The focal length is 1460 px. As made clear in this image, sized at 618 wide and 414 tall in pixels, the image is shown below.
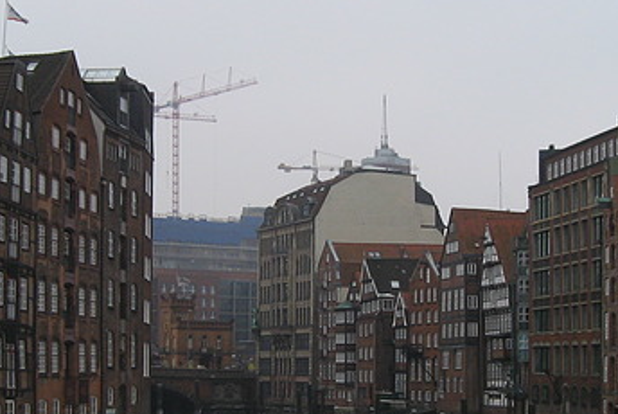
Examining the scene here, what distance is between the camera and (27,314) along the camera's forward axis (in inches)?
2711

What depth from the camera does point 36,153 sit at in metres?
71.3

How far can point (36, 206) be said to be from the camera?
234 ft

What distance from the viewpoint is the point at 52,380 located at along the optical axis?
7337 cm

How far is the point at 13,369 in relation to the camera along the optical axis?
65.5 metres

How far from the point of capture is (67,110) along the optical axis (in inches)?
3018

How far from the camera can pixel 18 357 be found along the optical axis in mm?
66212
